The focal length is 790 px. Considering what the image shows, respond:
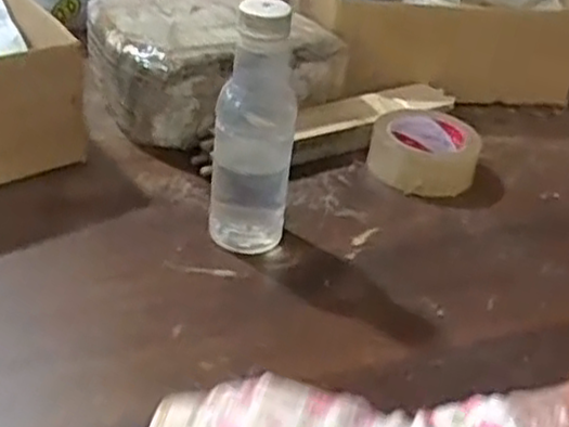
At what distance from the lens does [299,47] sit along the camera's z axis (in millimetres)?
798

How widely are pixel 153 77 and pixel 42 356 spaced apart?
0.957ft

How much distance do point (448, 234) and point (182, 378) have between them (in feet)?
0.97

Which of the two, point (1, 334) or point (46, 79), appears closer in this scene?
point (1, 334)

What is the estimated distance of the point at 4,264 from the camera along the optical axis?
611 mm

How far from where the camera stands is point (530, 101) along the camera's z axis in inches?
39.21

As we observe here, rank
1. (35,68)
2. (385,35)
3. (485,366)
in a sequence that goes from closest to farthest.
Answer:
(485,366) → (35,68) → (385,35)

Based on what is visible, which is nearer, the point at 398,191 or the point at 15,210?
the point at 15,210

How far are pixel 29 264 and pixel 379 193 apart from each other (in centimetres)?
34.0

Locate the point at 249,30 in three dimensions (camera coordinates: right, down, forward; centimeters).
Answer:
(-2.5, -13.1, 57.2)

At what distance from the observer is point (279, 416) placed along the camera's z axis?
0.950 feet

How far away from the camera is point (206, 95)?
2.463ft

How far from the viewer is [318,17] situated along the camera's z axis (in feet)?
2.95

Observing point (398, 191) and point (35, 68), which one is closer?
point (35, 68)

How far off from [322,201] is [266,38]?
221mm

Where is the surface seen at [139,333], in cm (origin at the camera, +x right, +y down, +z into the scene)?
(-10.8, 8.9, 58.8)

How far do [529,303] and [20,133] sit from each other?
0.46 meters

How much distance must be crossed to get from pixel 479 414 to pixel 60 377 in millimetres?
337

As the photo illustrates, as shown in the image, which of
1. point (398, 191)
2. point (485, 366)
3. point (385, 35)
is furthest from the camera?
point (385, 35)

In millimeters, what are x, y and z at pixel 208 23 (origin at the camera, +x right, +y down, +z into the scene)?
(-77, -194, 811)

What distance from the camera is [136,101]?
762 mm

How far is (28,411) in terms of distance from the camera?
51.5cm

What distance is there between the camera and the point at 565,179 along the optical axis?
833 mm
